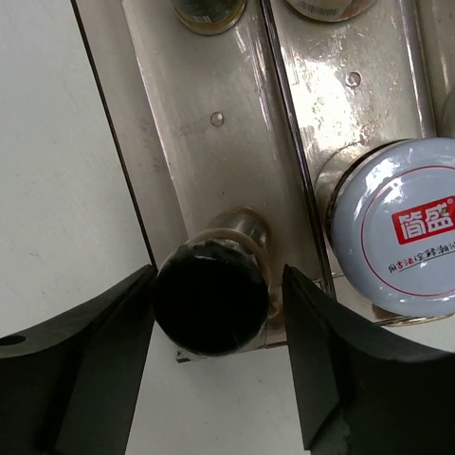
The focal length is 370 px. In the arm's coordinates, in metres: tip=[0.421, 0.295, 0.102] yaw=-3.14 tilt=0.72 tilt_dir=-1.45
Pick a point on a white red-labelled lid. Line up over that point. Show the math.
White red-labelled lid: pixel (429, 223)
Going straight down, the gripper lands at: (219, 274)
Error right in the image ≈ 0.072 m
Error up in the image ≈ 0.025 m
Image right, in the arm's axes = (cos(yaw), sin(yaw)) = (cos(-3.14), sin(-3.14)) = (-1.000, -0.002)
Image up, in the arm's axes = (-sin(yaw), cos(yaw)) = (0.002, -1.000)
Move = error right × image right + error up × image up = 0.072 × (-1.000, -0.002) + 0.025 × (0.002, -1.000) = (-0.072, -0.025) m
Goal = tip + move = (0.421, 0.295) + (-0.072, -0.025) = (0.349, 0.270) m
Distance to move = √((-0.072)² + (-0.025)²) = 0.076 m
Lined up before moving (within 0.02 m)? 0.076 ≥ 0.02, so no
